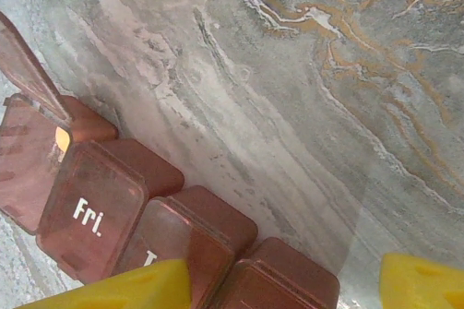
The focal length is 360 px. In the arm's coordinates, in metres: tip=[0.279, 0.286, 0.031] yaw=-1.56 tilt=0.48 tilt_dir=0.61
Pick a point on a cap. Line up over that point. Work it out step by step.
Cap: at (106, 183)
Going straight down, the gripper lands at: (284, 273)
Error right in the picture ≈ -0.049 m
Error up in the picture ≈ 0.024 m
Picture right, in the arm's axes = (cos(yaw), sin(yaw)) = (cos(-1.56), sin(-1.56)) = (0.011, -1.000)
Picture up, in the arm's axes = (-sin(yaw), cos(yaw)) = (1.000, 0.011)
Move = error right * picture right + error up * picture up = -0.049 * (0.011, -1.000) + 0.024 * (1.000, 0.011) = (0.023, 0.049) m
Target = tip + move = (0.279, 0.286) + (0.023, 0.049) = (0.302, 0.335) m
Length of the move = sqrt(0.023^2 + 0.049^2) = 0.054 m
Lined up already (within 0.02 m)? 0.054 >= 0.02, so no
